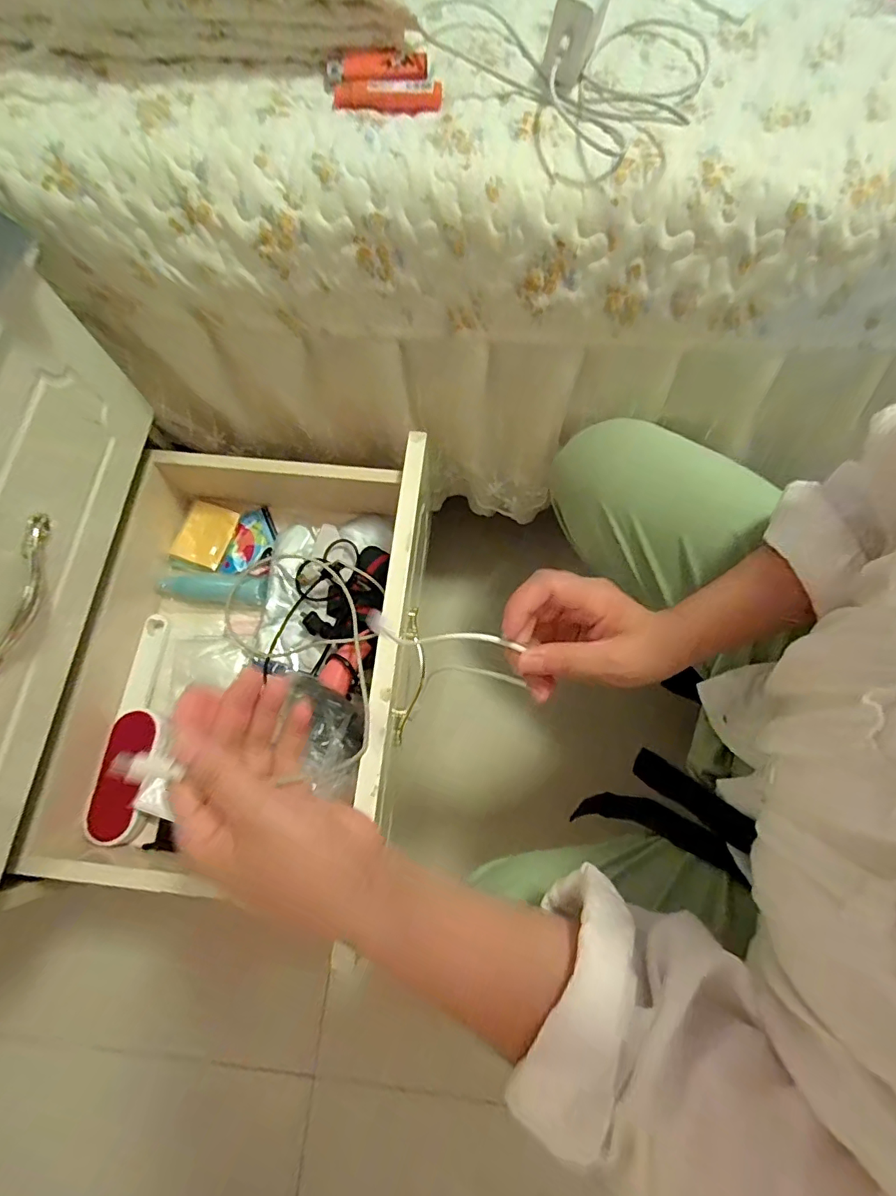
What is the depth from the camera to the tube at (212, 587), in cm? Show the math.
Edge pixels: (157, 586), (267, 591)
Actual size across the line of sight ≈ 12.6 cm
Size in the image = √((267 - 157)² + (591 - 586)²) = 110 px
Focal length ≈ 510 px
Depth = focal length × actual size / size in the image = 510 × 12.6 / 110 = 58.4 cm
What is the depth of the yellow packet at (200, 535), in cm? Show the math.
Edge pixels: (219, 505), (190, 566)
Actual size across the line of sight ≈ 8.1 cm
Size in the image = √((219 - 190)² + (566 - 505)²) = 68 px
Depth = focal length × actual size / size in the image = 510 × 8.1 / 68 = 60.8 cm
